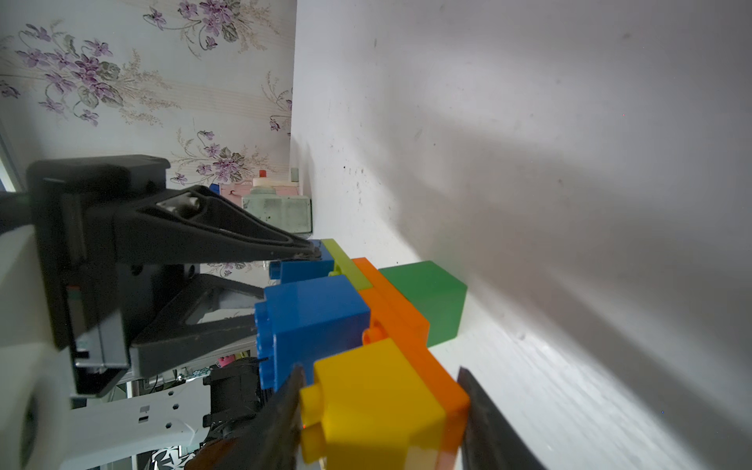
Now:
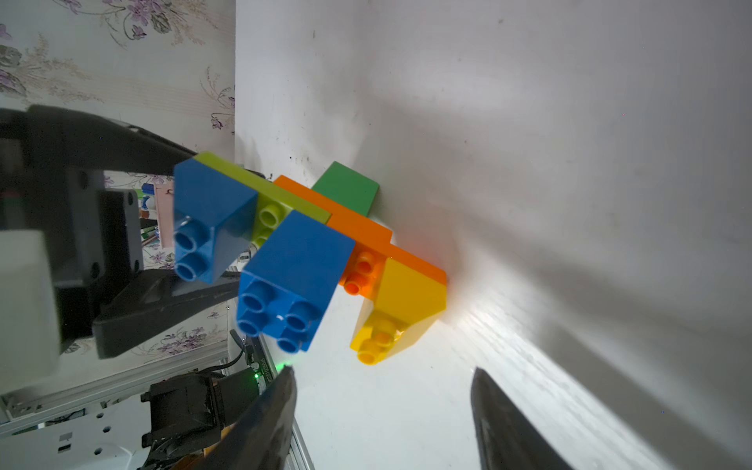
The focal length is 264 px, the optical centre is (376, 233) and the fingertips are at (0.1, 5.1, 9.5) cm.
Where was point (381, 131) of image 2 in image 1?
[449, 153]
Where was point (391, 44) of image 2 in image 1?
[466, 53]
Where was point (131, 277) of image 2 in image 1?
[182, 284]
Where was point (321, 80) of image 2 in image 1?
[380, 90]
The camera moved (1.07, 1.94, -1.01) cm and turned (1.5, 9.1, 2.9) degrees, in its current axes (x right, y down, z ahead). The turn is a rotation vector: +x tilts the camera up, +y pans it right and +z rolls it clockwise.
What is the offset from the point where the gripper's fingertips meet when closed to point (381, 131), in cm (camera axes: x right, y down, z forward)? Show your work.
In image 1: (449, 153)
Lens distortion: small
Without the rotation = (449, 153) rotated by (-1.5, -9.1, -2.9) degrees = (401, 160)
Parallax in y = 160 − 131 = 29 px
Pixels from centre = 160 − 233 = -73 px
Depth = (focal length × move down − pixels from centre × move ahead) ÷ parallax = (264 × 1.94 − (-73) × (-1.01)) ÷ 29 = (512.16 − 73.73) ÷ 29 = 438.43 ÷ 29 = 15.1 cm
Right of the camera ≈ 0.3 cm
Down from the camera ≈ -5.4 cm
From the fingertips = (right, down, depth) − fingertips = (0.3, -5.4, 15.1) − (0.1, 5.1, 9.5) = (0.2, -10.5, 5.6) cm
Between the fingers? no
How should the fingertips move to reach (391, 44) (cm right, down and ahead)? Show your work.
In image 1: (466, 53)
Lens distortion: small, but non-square pixels can throw off triangulation
Depth ≈ 14.5 cm
Right of the camera ≈ 0.8 cm
Down from the camera ≈ -9.7 cm
From the fingertips = (right, down, depth) − fingertips = (0.8, -9.7, 14.5) − (0.1, 5.1, 9.5) = (0.7, -14.8, 5.0) cm
Between the fingers? no
